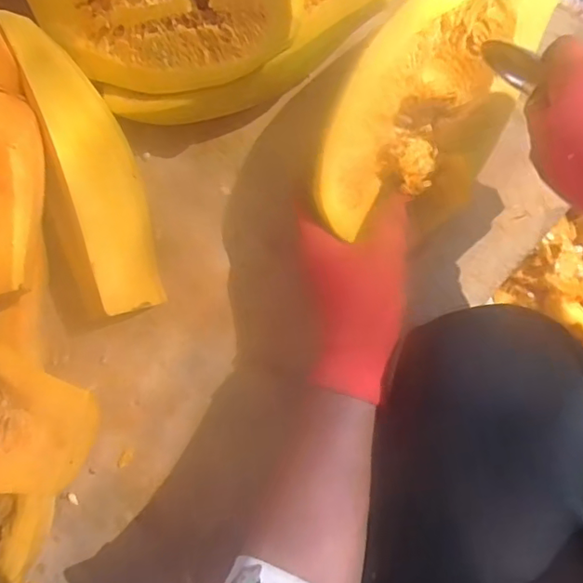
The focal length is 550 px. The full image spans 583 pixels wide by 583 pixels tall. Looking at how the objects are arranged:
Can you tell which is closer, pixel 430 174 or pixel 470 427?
pixel 470 427

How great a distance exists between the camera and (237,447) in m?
0.445

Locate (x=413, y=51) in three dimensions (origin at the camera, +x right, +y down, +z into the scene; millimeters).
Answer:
(81, -159, 364)

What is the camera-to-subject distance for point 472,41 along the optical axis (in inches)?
15.44

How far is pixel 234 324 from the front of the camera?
0.450m

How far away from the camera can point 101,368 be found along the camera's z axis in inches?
18.30

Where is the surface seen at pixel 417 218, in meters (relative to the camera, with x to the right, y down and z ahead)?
(0.082, -0.048, 0.359)

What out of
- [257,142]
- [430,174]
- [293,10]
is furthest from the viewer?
[257,142]

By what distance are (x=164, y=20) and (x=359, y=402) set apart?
0.922 ft

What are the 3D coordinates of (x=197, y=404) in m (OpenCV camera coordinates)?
(-0.076, 0.092, 0.451)

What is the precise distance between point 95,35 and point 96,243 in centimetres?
16.0

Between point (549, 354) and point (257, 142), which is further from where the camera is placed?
point (257, 142)

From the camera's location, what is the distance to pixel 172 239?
0.449 m

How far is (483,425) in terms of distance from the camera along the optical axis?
289 mm

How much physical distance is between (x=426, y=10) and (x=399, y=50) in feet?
0.102

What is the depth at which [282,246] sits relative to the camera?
1.468 ft

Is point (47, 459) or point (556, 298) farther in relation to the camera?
point (556, 298)

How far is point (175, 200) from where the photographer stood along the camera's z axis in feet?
1.488

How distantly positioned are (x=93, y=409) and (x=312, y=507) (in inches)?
6.15

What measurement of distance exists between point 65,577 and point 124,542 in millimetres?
63

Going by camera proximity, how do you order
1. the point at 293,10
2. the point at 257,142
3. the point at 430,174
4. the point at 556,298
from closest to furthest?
the point at 293,10, the point at 430,174, the point at 257,142, the point at 556,298

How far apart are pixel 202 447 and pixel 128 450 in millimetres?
65

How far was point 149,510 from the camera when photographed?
0.458m
